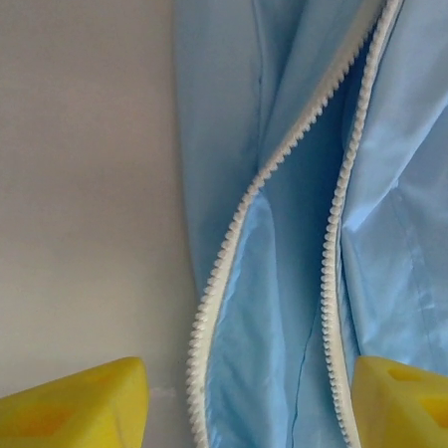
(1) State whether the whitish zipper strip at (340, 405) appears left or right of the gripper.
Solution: To reach the whitish zipper strip at (340, 405), the hand has to go right.
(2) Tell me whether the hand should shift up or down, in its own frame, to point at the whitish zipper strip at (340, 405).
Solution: In the end effector's frame, the vertical direction toward the whitish zipper strip at (340, 405) is down.
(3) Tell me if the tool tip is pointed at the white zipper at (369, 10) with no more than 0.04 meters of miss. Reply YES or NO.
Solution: NO.
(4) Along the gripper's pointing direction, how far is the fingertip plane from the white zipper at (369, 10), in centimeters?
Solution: Only counting the approach direction, the white zipper at (369, 10) is forward of the fingertip plane by 7.7 centimeters.
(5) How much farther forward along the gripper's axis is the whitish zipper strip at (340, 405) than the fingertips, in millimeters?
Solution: Along the gripper's pointing direction, the whitish zipper strip at (340, 405) lies ahead of the fingertips by 52 millimeters.
